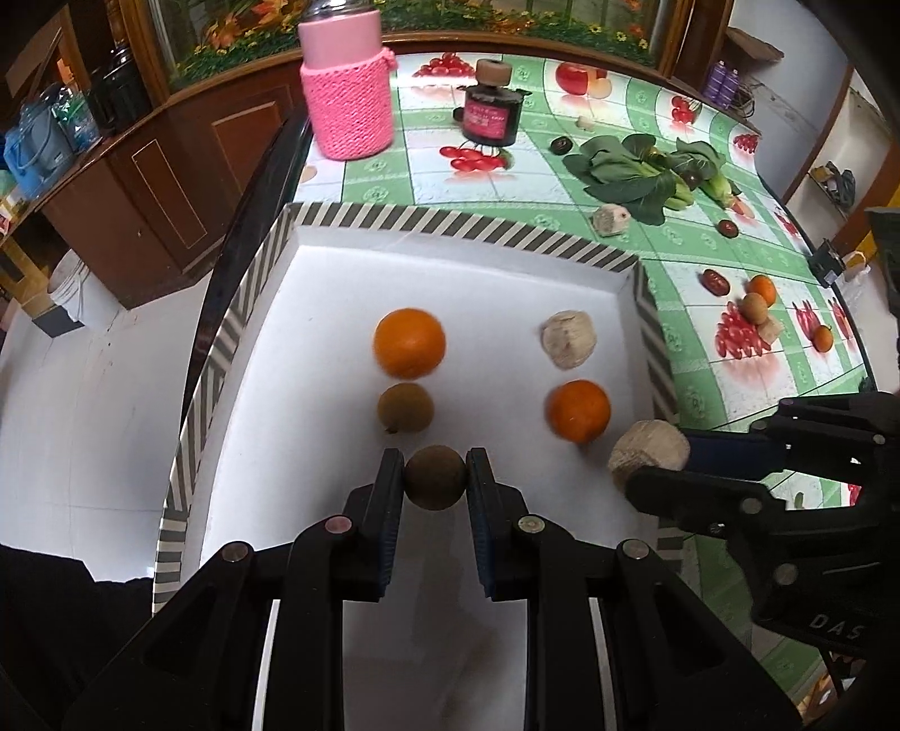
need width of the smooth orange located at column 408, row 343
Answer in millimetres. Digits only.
33
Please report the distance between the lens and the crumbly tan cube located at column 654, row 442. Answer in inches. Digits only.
4.0
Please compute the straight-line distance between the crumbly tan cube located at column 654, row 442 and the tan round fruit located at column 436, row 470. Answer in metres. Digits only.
0.077
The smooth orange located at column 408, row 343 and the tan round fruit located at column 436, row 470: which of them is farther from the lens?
smooth orange
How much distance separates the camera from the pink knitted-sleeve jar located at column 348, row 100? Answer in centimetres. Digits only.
21.7
